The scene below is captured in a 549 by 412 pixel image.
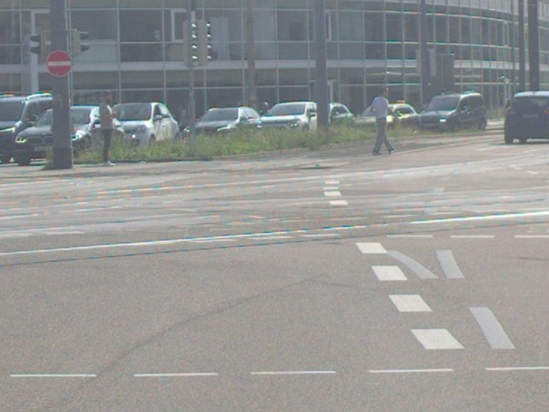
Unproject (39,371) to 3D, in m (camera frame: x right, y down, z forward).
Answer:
(-1.39, 0.97, 15.28)

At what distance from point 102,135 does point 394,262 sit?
137 ft

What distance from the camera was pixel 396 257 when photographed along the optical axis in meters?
24.7

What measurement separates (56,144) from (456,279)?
43.4m

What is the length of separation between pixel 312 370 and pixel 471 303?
5.12 m

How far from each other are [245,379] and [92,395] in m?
1.28

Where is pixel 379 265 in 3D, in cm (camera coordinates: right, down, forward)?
(97, 55, 2391)

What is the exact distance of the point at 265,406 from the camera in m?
13.5

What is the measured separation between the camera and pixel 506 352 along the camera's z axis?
16.4 m

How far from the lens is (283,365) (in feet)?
51.5

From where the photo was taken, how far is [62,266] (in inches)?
941

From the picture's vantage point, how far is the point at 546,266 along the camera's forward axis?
23823 mm

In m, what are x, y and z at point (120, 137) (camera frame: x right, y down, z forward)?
(-3.83, -1.69, 63.87)

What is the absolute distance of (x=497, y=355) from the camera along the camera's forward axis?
645 inches

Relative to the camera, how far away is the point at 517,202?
114ft

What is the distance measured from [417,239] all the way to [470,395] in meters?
13.1

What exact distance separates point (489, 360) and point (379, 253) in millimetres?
9061

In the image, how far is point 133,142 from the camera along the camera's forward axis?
6478 cm
